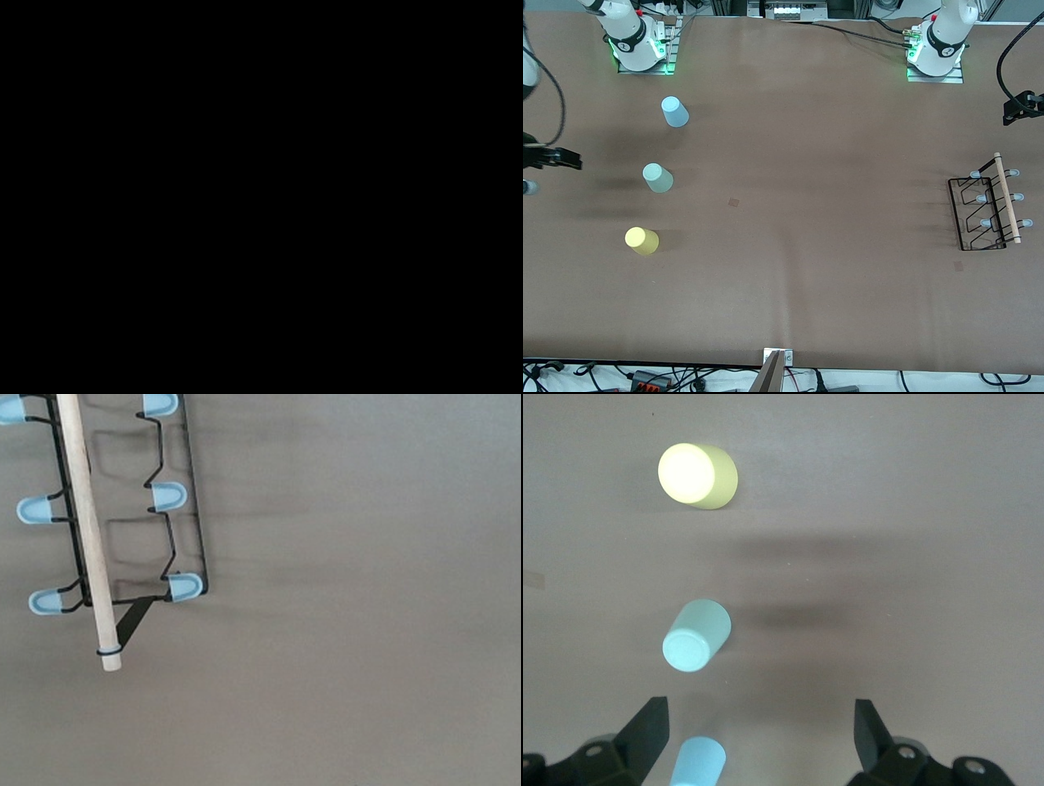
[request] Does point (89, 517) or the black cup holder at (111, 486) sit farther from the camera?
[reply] black cup holder at (111, 486)
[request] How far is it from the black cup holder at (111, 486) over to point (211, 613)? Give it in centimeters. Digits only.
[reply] 16.5
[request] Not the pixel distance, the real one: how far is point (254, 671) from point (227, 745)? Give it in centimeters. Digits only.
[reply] 9.4
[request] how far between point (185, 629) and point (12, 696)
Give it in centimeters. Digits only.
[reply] 21.0
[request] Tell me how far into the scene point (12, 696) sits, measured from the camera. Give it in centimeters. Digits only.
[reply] 57.9
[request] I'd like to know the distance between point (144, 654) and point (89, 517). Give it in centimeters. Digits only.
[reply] 23.7
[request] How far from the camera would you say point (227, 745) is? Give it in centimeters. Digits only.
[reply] 60.6
